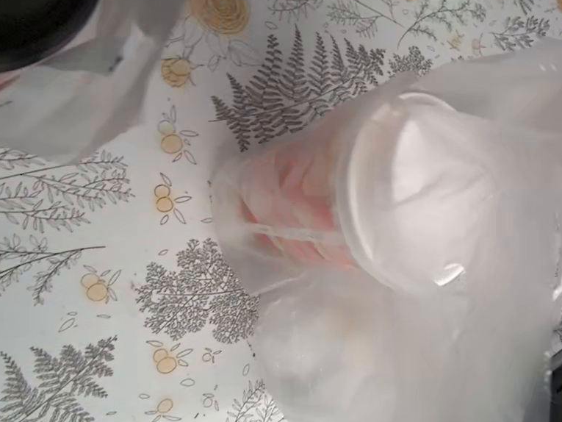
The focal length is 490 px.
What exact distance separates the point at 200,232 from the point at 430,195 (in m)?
0.204

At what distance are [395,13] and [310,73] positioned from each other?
0.105 m

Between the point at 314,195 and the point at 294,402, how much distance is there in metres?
0.158

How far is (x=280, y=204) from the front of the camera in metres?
0.272

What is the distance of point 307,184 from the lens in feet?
0.799

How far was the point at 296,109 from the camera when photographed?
1.286ft

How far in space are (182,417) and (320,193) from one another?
0.199m

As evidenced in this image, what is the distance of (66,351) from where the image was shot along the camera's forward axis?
0.330 m

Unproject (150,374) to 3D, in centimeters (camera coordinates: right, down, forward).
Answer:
(-7.6, 9.7, 34.7)

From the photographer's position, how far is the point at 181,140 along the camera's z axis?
35.8cm

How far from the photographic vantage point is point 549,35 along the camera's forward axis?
52.6cm

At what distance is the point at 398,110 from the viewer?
190mm

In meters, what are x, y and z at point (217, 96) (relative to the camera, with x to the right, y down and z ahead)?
(-0.037, -0.072, 0.368)

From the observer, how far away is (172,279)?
35.3 centimetres

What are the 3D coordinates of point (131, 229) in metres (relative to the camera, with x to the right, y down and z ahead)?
(-0.085, 0.011, 0.345)

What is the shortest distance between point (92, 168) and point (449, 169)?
227 millimetres

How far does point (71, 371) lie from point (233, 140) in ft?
0.535

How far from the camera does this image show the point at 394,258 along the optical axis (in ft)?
0.654
